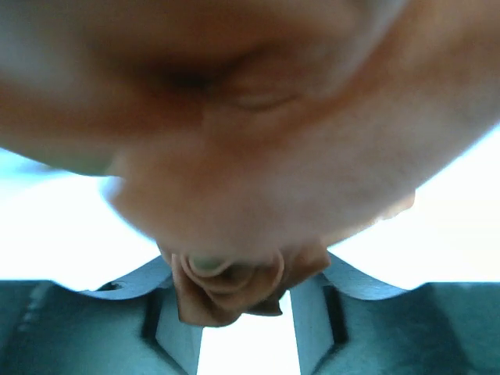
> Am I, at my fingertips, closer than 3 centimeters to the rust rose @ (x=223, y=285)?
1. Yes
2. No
2
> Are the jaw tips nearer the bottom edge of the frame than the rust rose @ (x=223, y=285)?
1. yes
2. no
2
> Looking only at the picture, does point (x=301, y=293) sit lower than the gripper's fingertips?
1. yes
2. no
1
